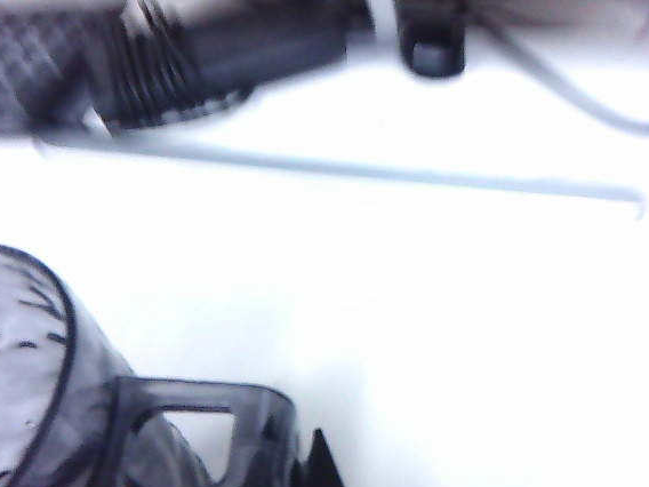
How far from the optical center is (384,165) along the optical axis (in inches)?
10.13

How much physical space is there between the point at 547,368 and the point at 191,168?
0.193 metres

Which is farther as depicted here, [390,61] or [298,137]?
[390,61]

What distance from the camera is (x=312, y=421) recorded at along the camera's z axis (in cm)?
18.3

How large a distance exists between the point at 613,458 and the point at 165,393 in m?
0.146

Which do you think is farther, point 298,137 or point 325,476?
point 298,137

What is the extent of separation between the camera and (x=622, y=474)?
0.522 ft

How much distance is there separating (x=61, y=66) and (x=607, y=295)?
30.8cm

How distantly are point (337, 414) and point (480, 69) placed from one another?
0.218 m

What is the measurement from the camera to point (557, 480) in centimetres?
16.1

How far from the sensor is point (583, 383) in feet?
0.587

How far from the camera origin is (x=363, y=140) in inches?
10.77

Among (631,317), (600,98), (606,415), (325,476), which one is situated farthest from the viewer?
(600,98)

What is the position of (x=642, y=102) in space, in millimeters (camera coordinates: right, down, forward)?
(166, -74, 265)

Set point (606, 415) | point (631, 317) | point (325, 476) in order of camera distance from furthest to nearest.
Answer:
point (631, 317) → point (606, 415) → point (325, 476)

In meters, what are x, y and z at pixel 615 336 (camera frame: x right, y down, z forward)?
(0.107, 0.034, 0.188)

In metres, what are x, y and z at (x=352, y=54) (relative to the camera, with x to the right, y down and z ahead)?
(0.018, -0.120, 0.328)

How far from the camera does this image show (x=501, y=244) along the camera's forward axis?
0.728 ft

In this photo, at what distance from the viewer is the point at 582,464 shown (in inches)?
6.40

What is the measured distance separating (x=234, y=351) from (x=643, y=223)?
0.589 feet

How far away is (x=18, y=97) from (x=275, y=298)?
0.191 meters

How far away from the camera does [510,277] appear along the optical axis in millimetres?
211

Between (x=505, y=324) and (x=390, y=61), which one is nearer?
(x=505, y=324)
